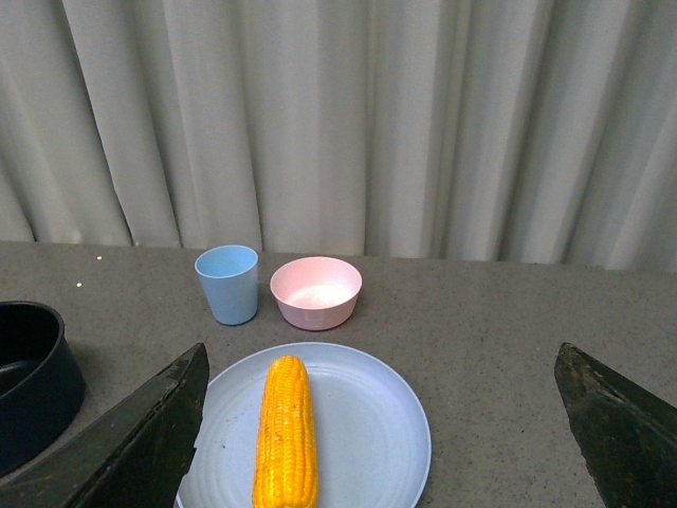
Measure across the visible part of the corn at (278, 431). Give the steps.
Actual size ≈ 4.7 cm
Opposite edges: (258, 431), (314, 431)
Size in the image = 314 − 258 = 56 px
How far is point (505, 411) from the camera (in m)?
0.423
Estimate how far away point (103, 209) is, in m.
0.692
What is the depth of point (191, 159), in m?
0.615
